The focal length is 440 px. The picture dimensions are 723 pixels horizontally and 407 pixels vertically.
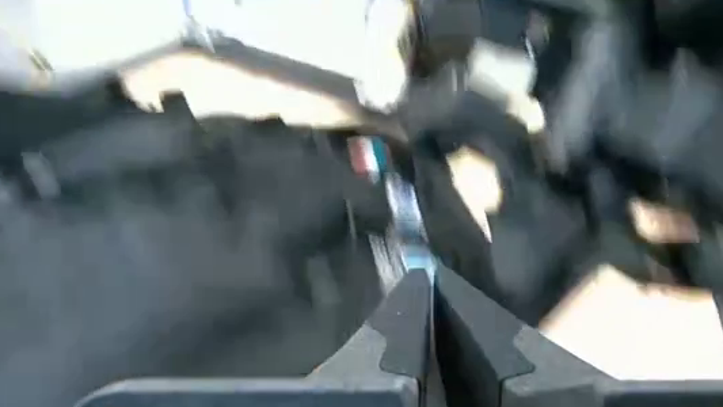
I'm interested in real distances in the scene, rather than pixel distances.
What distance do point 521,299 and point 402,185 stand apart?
132mm

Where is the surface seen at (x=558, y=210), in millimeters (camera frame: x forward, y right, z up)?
(217, 100, -4)

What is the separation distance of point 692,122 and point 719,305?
354mm

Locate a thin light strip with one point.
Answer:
(403,234)

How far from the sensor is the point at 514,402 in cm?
5.3

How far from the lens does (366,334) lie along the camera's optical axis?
2.77 inches

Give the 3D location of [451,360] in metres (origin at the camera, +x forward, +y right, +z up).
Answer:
(0.083, 0.017, -0.030)

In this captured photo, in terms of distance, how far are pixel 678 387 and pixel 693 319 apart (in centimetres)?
47.7

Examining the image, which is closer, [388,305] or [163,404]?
[163,404]

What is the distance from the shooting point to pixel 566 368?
5.8 cm

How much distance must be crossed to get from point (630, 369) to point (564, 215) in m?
0.219

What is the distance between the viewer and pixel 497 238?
22.6 cm

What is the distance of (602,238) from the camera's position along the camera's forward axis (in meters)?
0.222

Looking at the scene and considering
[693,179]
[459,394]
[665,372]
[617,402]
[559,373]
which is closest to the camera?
[617,402]

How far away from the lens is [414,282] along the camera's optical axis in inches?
3.72

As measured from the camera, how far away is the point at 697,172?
17.1 cm

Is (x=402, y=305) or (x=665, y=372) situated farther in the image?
(x=665, y=372)

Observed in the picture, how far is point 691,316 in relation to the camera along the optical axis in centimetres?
39.9
